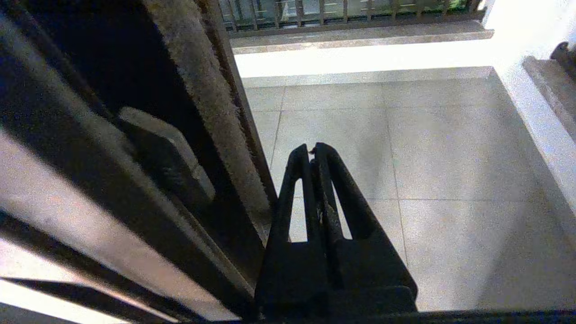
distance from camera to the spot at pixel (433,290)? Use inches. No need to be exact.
38 in

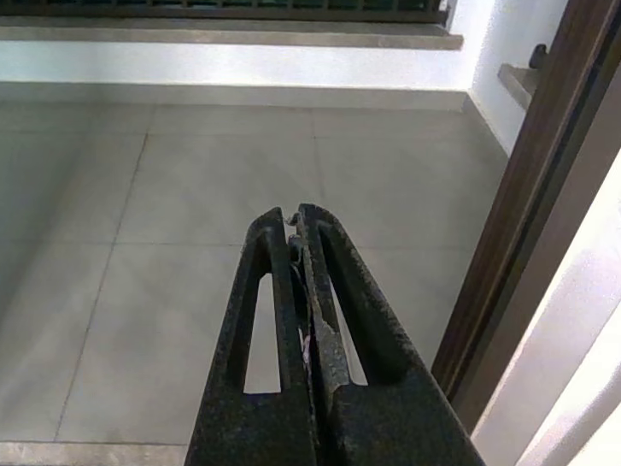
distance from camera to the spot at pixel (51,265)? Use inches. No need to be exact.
51 in

